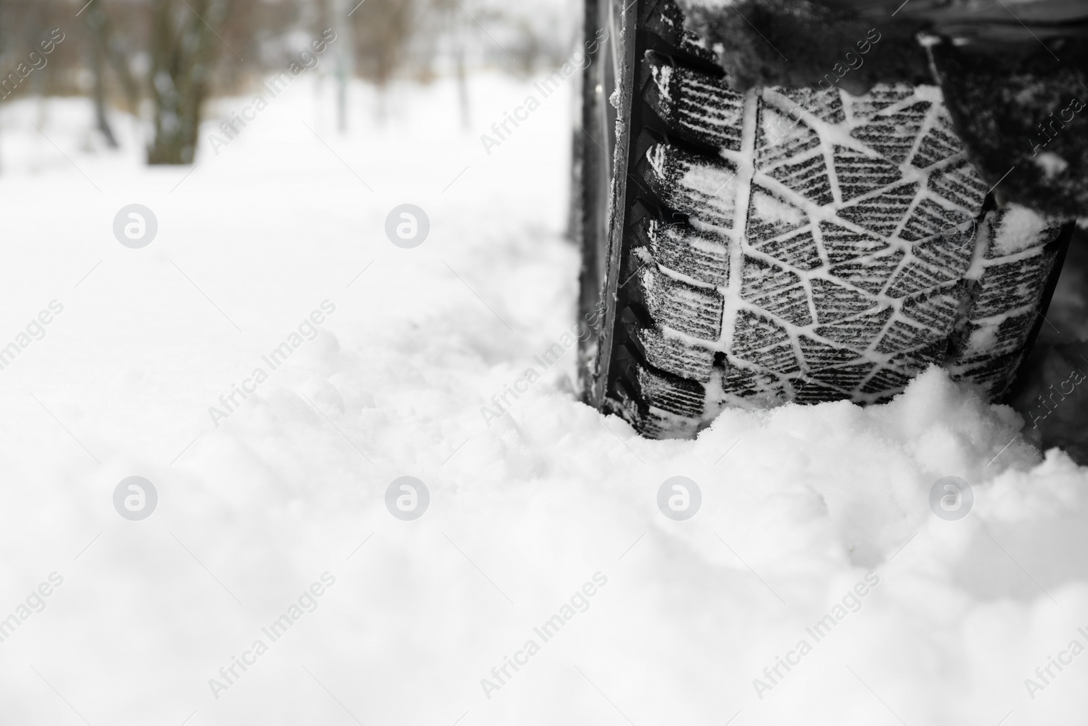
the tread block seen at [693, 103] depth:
34.1 cm
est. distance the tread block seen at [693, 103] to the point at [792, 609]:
22.0 cm
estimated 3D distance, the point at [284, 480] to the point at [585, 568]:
14.8 cm
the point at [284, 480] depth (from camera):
37.4 cm
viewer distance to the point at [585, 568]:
35.0 cm
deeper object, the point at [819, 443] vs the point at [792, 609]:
the point at [819, 443]
